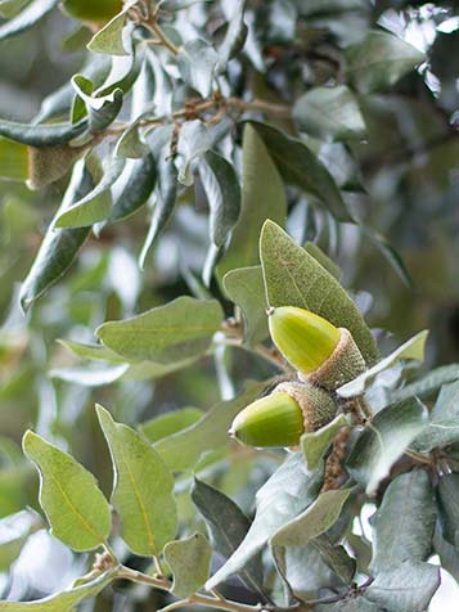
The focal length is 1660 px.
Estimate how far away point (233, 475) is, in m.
0.59
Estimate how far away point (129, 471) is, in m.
0.45
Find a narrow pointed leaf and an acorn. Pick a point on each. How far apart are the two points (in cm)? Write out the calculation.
Narrow pointed leaf: at (255, 202), depth: about 49.4 cm
Acorn: at (283, 415), depth: about 40.8 cm
Gap across the image: about 5.8 cm
Depth gap = 49.4 - 40.8 = 8.6 cm
Total distance = sqrt(gap across the image^2 + depth gap^2) = sqrt(5.8^2 + 8.6^2) = 10.4 cm
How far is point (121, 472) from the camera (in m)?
0.44
